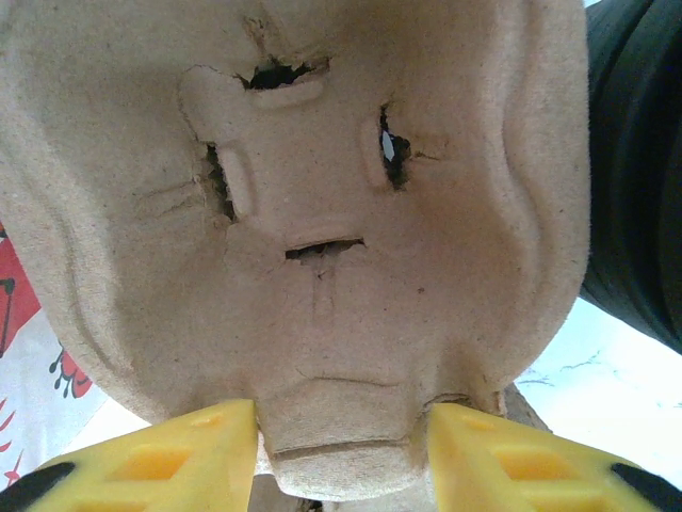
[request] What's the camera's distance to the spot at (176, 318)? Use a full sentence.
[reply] The camera is separated from the spot at (176, 318) by 0.098 m.
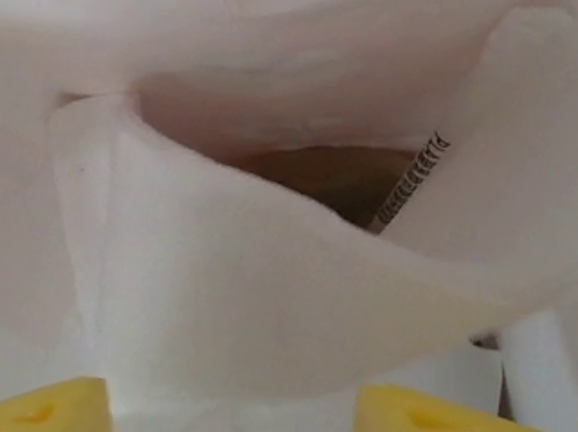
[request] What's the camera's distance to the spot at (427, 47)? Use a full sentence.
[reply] The camera is separated from the spot at (427, 47) by 0.133 m.
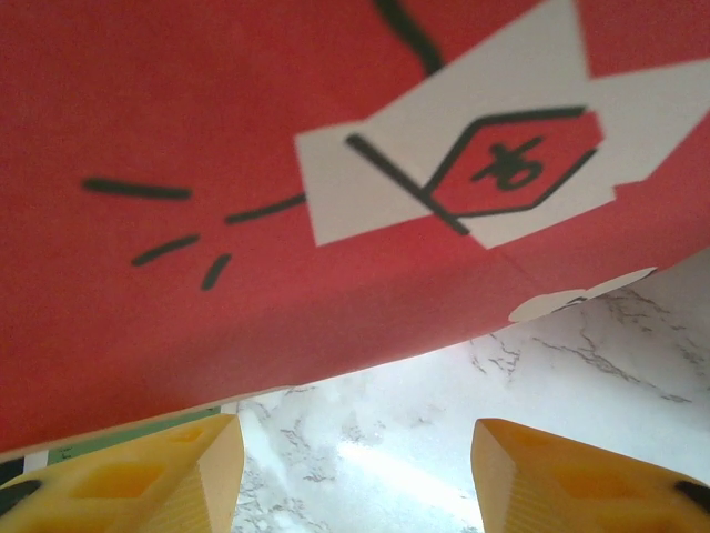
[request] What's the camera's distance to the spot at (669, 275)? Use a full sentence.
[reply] The camera is separated from the spot at (669, 275) by 0.137 m.
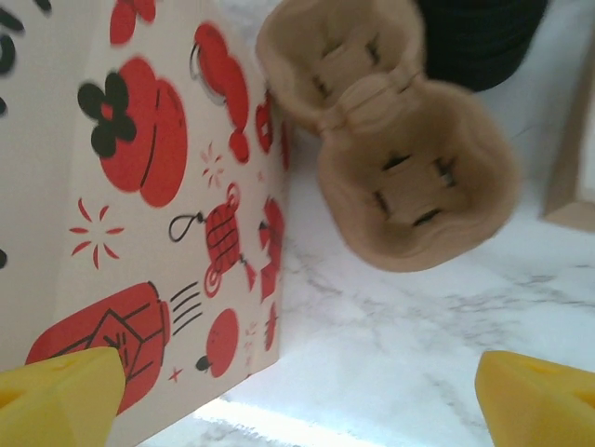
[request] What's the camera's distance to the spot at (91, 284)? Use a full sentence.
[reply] The camera is separated from the spot at (91, 284) by 0.120 m.
